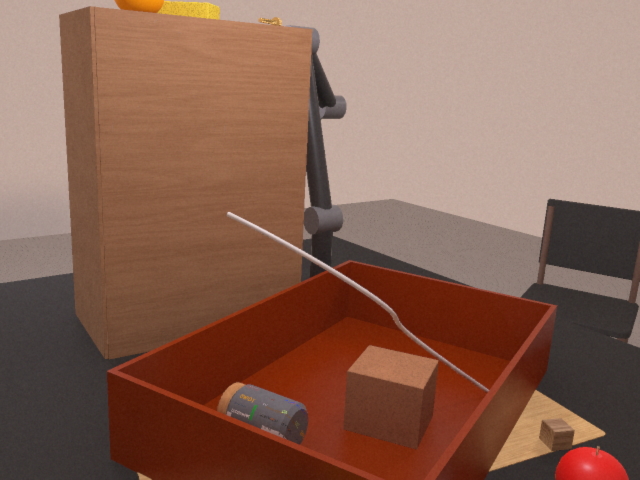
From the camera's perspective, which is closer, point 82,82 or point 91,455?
point 91,455

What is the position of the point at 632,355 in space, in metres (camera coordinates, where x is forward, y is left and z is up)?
(1.139, -0.583, -0.215)

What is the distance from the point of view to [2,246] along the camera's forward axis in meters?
4.493

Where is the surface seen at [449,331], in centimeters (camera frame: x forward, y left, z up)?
(113.2, -24.0, -17.0)

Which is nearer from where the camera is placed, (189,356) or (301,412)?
(301,412)

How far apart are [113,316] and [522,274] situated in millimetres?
3927

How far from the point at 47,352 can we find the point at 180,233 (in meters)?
0.300

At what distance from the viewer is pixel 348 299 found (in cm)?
123.5

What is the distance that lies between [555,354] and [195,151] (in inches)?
29.21

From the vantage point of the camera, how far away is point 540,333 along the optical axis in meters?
0.929

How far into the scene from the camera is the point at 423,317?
1.155m

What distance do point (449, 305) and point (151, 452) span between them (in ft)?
2.003

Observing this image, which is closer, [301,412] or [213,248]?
[301,412]

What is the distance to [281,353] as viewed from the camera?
1048mm

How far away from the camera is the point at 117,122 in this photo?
0.931 m

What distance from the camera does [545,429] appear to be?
833 millimetres

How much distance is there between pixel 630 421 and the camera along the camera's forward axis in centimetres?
90.9
